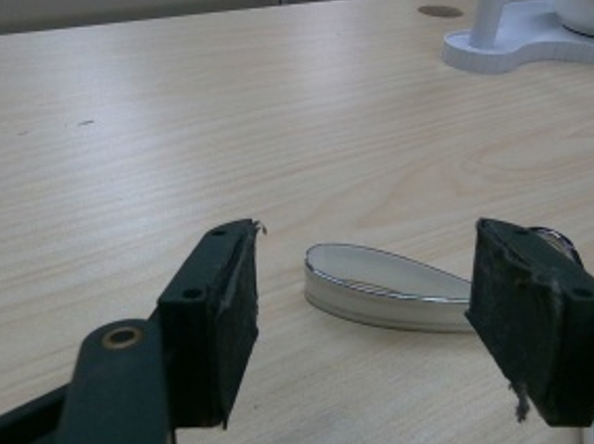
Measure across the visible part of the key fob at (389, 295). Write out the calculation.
True span ≈ 2.4 cm
Edges: (384, 325), (396, 256)
Span in the image = √((396 − 384)² + (325 − 256)²) = 70 px
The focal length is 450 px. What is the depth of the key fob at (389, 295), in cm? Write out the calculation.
Distance = focal length × true span ÷ span in the image = 450 × 2.4 ÷ 70 = 15.4 cm
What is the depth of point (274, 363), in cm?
14.2
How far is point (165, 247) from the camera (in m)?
0.181
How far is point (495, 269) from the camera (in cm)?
8.9
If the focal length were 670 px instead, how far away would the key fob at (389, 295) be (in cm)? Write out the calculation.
Distance = focal length × true span ÷ span in the image = 670 × 2.4 ÷ 70 = 23.0 cm
